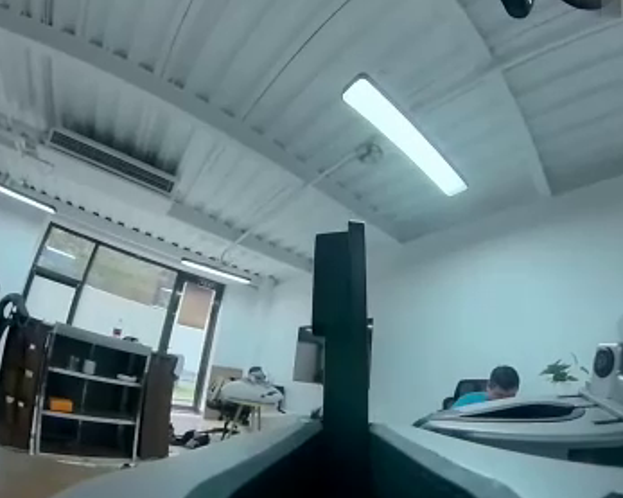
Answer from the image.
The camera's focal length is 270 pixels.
Operator: Given point 417,49 and point 449,301, return the one farther from the camera. Answer in a sentence.
Robot: The farther one is point 449,301.
Operator: What's the depth to point 392,173? Tell me briefly.
Robot: 2.45 m from the camera.
Operator: distance point 209,90 and point 392,173
Answer in a sentence.
Robot: The distance is about 1.72 m.
Operator: depth from camera for point 112,229
Tell me briefly.
Robot: About 4.26 m from the camera.
Operator: need distance point 480,254 to point 153,72
Tell me briefly.
Robot: About 3.25 m apart.
Operator: When you look at this photo, can you tell me which of the two, point 153,72 or point 480,254, is positioned farther away from the camera that took it? Answer in a sentence.
Robot: That's point 480,254.
Operator: How far from point 417,49 is point 449,301? Tell me briefly.
Robot: Roughly 2.13 m.
